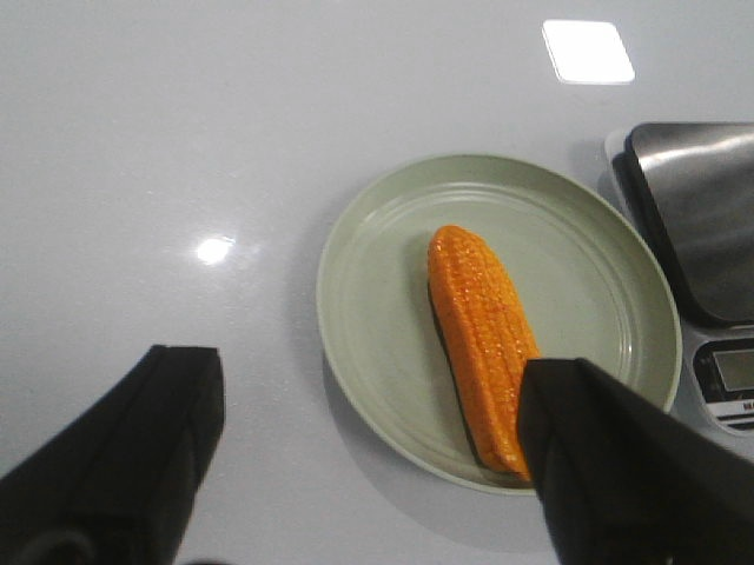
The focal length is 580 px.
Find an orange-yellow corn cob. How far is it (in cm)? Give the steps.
Pixel: (490, 344)
Edge pixels: (450, 362), (534, 338)
Apparent span = sqrt((534 - 450)^2 + (362 - 338)^2) = 87 px
True span: about 4.3 cm
Distance from the camera = focal length * true span / apparent span = 580 * 4.3 / 87 = 28.7 cm
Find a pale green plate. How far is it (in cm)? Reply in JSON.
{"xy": [590, 281], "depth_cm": 34.4}
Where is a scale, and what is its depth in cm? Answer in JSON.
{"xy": [681, 177], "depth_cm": 35.4}
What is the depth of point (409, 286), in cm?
32.6
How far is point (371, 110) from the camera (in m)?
0.40
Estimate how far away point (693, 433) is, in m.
0.08
